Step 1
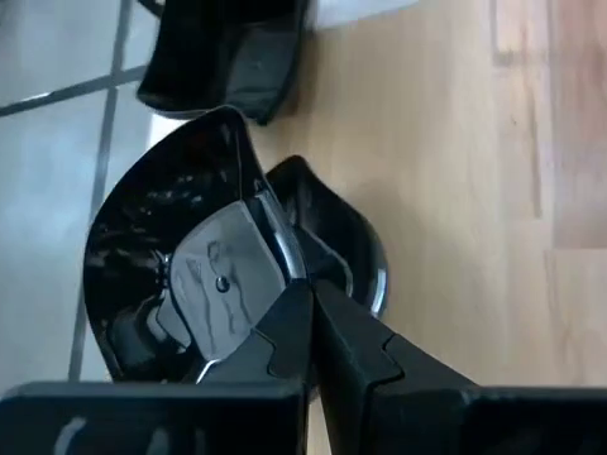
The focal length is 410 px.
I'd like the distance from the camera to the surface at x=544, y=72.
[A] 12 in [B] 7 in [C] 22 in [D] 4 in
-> [A] 12 in
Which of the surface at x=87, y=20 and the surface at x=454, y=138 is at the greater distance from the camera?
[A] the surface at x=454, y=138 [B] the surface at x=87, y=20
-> [B] the surface at x=87, y=20
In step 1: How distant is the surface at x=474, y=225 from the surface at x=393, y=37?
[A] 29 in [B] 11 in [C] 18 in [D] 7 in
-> [D] 7 in
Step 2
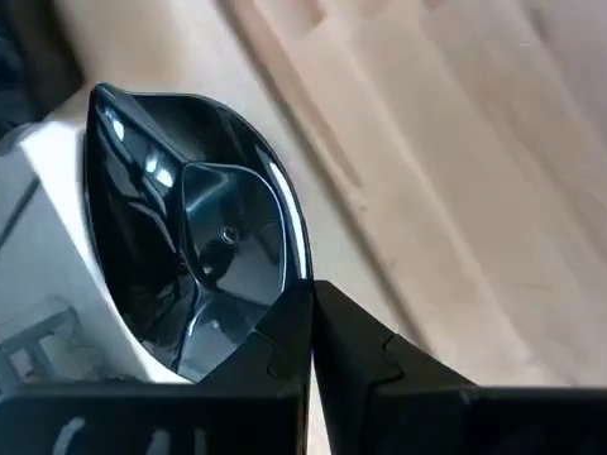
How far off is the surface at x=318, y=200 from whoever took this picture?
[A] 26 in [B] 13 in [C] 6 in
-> [B] 13 in
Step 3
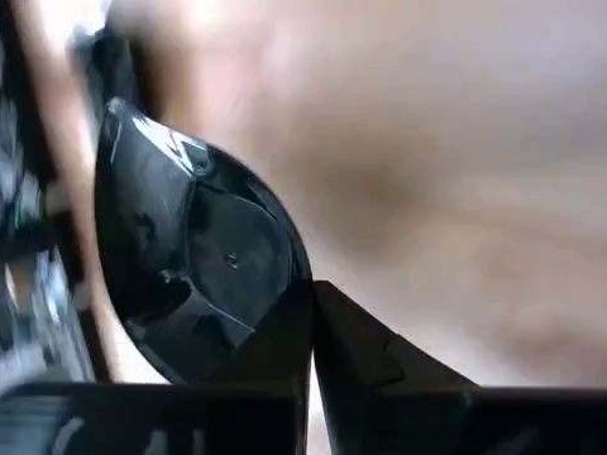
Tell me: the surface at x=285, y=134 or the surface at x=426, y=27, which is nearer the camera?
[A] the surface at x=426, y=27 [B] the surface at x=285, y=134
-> [A] the surface at x=426, y=27
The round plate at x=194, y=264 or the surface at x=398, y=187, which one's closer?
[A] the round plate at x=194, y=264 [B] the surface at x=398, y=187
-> [B] the surface at x=398, y=187
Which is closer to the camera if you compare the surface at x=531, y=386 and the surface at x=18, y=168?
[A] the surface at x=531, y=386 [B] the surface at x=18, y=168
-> [A] the surface at x=531, y=386
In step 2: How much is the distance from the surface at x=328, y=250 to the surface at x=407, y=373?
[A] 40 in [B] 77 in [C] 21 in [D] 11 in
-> [D] 11 in
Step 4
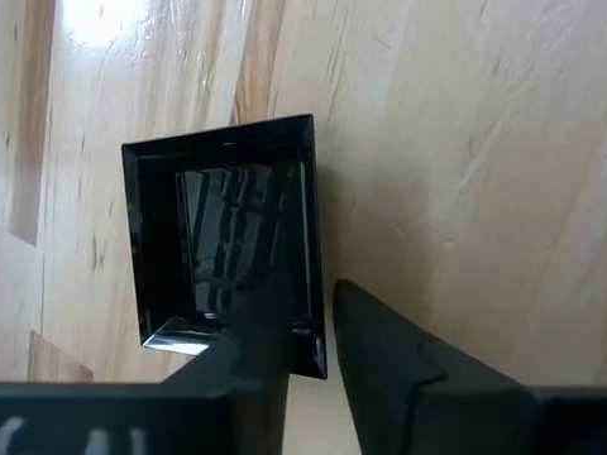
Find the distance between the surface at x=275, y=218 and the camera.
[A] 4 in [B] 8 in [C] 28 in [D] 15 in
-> [A] 4 in
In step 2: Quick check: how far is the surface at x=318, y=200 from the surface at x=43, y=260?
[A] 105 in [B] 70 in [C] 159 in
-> [A] 105 in
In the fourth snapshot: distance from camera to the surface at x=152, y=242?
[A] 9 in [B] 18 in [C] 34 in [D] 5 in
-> [D] 5 in
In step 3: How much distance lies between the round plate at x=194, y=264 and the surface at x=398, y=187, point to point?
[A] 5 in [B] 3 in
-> [B] 3 in
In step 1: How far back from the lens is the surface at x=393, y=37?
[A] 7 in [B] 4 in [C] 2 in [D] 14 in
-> [D] 14 in
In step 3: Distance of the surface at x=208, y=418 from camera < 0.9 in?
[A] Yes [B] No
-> [B] No
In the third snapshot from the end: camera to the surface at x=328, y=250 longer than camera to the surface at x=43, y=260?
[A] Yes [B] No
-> [B] No
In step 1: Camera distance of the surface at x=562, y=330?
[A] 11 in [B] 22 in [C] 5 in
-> [A] 11 in
